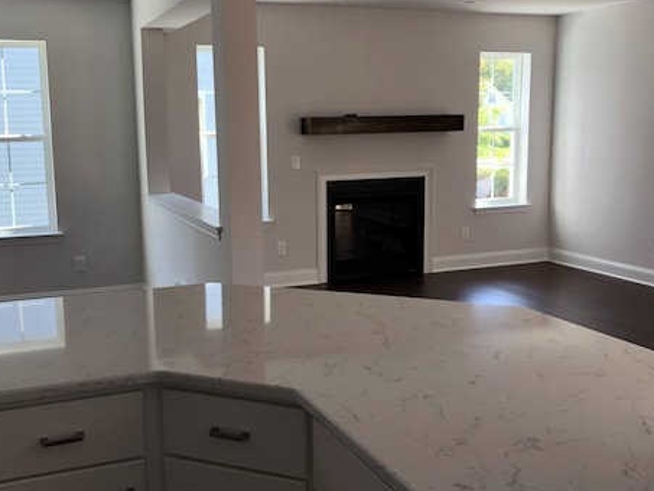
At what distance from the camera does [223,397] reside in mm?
1626

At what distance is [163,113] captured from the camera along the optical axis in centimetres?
555

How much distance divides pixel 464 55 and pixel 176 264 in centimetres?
347

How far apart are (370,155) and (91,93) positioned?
2.39 meters

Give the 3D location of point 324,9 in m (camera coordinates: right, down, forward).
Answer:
(-0.03, -1.97, 6.16)

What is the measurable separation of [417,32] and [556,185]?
82.2 inches

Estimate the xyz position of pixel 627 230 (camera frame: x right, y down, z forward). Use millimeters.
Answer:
(2610, -133, 6549)

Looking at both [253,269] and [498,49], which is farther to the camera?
[498,49]

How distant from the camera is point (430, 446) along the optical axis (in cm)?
126

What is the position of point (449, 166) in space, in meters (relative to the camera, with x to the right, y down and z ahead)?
(1.13, -0.73, 6.89)

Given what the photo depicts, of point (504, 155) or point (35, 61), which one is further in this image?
point (504, 155)

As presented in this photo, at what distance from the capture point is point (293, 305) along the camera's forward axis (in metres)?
2.24

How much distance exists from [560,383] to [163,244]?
4052mm

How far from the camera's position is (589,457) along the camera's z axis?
1.22 meters

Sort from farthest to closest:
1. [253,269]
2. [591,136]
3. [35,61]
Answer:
[591,136], [35,61], [253,269]

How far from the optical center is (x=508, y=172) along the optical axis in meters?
7.34

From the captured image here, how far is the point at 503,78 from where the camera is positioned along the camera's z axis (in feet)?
23.5

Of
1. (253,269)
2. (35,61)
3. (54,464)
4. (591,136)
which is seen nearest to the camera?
(54,464)

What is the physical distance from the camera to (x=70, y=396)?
1615 millimetres

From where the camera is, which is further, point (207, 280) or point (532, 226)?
point (532, 226)

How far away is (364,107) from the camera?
645 cm

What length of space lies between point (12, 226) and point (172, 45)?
1880mm

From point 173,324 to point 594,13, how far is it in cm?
588
